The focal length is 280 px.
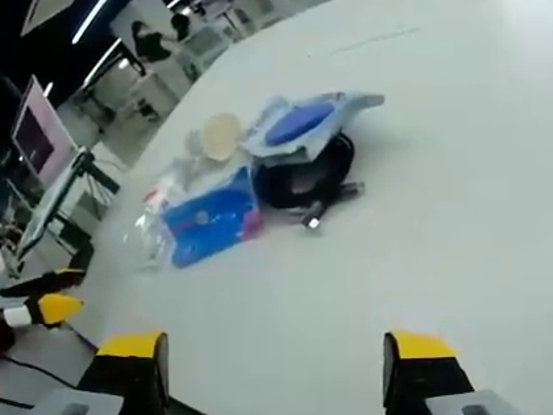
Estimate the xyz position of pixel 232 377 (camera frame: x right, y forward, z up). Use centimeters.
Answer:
(-3.5, 19.2, -13.7)

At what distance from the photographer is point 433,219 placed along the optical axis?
0.615 ft

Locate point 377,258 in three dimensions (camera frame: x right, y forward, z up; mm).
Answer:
(75, 195, -38)

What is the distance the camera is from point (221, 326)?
231mm

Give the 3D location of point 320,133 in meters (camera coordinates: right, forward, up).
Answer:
(0.038, 0.229, 0.063)

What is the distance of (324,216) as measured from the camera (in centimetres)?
24.7

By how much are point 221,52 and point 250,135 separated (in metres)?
2.825

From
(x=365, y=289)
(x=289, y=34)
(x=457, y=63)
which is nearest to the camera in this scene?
(x=365, y=289)

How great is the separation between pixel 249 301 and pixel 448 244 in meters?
0.168

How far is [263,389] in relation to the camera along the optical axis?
174 mm

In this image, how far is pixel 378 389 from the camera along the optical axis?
5.41 inches

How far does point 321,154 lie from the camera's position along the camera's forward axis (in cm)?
30.0

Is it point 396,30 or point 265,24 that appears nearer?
point 396,30

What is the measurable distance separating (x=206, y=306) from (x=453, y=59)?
0.428 meters

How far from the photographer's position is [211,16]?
9.681 ft

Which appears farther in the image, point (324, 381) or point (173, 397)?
point (173, 397)

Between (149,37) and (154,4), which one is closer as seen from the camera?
(149,37)

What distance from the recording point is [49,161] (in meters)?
0.583

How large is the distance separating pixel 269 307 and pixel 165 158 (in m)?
0.472

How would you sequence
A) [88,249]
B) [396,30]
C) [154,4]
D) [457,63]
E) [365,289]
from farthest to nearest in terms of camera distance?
[154,4], [88,249], [396,30], [457,63], [365,289]

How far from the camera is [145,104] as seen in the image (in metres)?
4.161

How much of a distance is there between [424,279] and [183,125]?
64.9 centimetres

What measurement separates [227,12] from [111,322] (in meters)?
3.831
